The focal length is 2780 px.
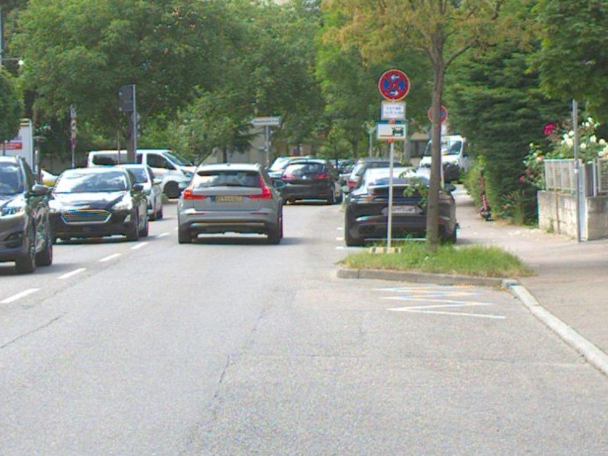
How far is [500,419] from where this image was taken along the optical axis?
54.1ft

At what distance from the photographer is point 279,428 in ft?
51.7

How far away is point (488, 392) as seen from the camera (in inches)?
727

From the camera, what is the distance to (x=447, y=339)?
23.4 metres

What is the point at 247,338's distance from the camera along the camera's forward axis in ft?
76.6

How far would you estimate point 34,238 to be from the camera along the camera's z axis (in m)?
37.6

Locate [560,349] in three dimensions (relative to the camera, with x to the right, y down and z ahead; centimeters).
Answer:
(207, 97, 2259)

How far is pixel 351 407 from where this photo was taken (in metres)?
17.2

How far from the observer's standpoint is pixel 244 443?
1490 centimetres

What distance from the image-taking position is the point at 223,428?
51.5 feet

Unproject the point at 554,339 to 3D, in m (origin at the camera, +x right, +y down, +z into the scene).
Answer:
(2.14, 0.95, 23.86)
